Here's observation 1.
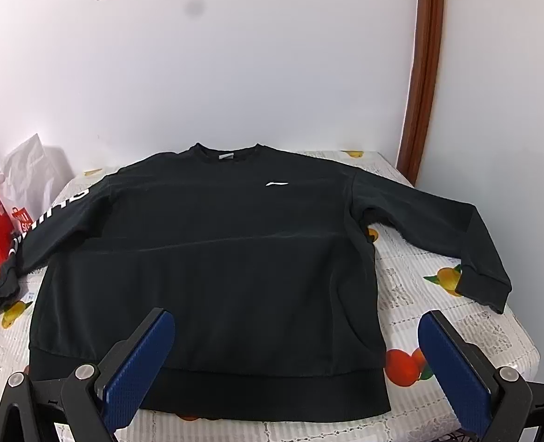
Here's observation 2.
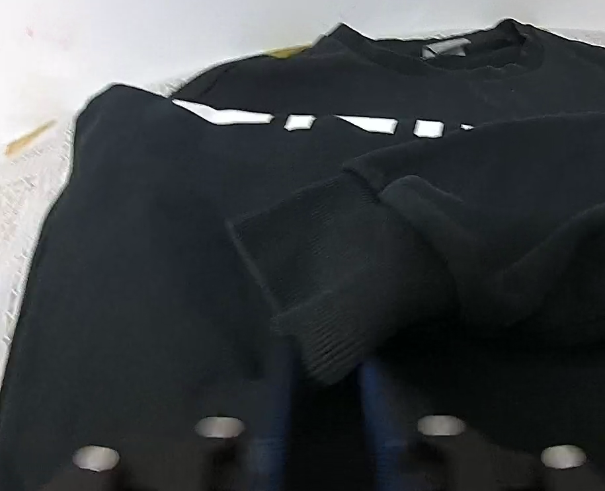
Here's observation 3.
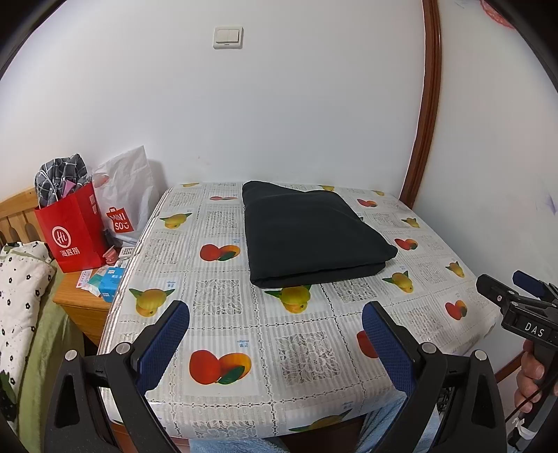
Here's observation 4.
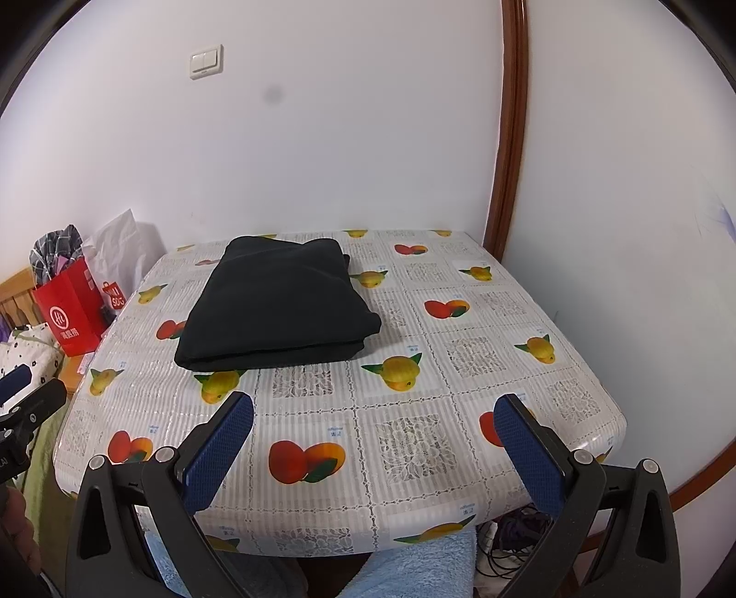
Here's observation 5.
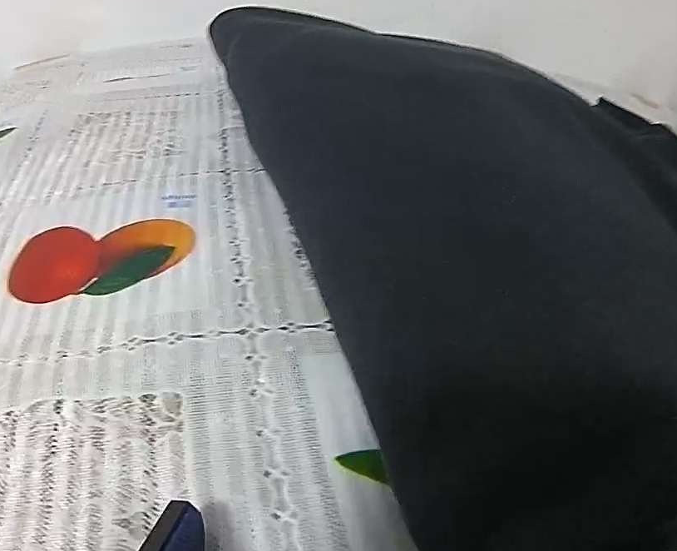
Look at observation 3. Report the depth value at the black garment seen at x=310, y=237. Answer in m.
0.378 m
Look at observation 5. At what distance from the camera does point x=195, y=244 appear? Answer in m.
0.205 m
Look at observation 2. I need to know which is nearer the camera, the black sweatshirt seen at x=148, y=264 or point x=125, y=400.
Point x=125, y=400
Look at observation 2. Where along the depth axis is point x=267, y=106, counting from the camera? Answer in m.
0.230 m
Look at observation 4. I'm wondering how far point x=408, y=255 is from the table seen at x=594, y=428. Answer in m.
0.531 m
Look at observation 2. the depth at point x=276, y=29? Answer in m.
0.307 m
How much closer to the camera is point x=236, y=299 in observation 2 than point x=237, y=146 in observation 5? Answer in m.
0.141 m
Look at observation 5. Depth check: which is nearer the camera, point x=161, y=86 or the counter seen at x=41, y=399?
The counter seen at x=41, y=399
